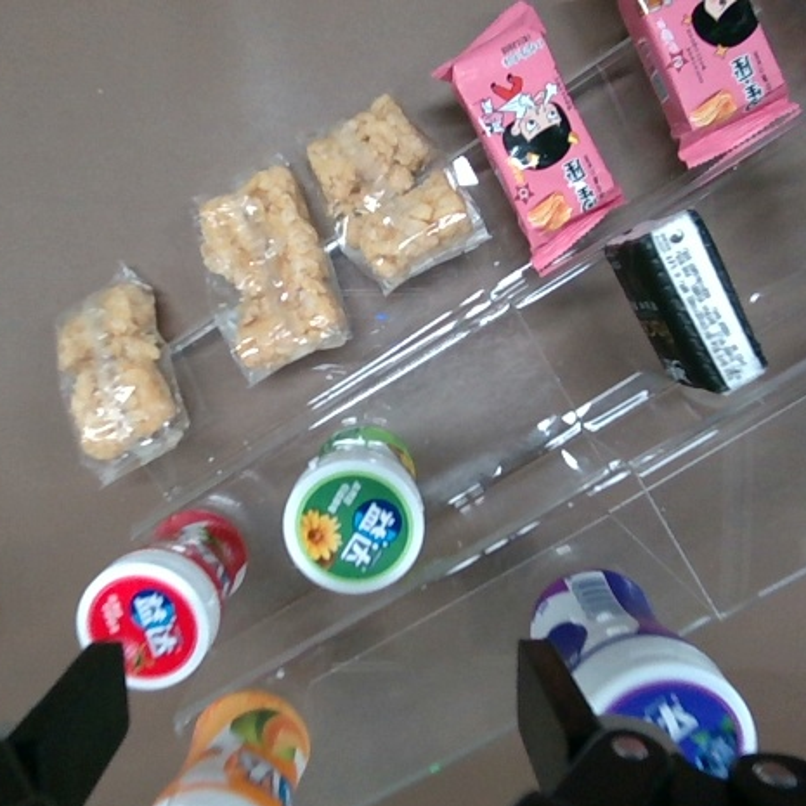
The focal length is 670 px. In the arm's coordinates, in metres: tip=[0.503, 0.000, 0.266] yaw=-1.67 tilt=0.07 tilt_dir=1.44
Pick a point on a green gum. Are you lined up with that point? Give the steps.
Green gum: at (356, 520)
Going straight down, the gripper lands at: (366, 522)
Error right in the picture ≈ -0.004 m
Error up in the picture ≈ 0.001 m
Picture right, in the arm's axes = (cos(yaw), sin(yaw)) = (cos(-1.67), sin(-1.67)) = (-0.099, -0.995)
Picture up, in the arm's axes = (-sin(yaw), cos(yaw)) = (0.995, -0.099)
Move = error right · picture right + error up · picture up = -0.004 · (-0.099, -0.995) + 0.001 · (0.995, -0.099) = (0.001, 0.004) m
New position = tip + move = (0.503, 0.000) + (0.001, 0.004) = (0.504, 0.004) m
Distance to move = √(0.001² + 0.004²) = 0.004 m
Lined up (within 0.02 m)? 0.004 < 0.02, so yes
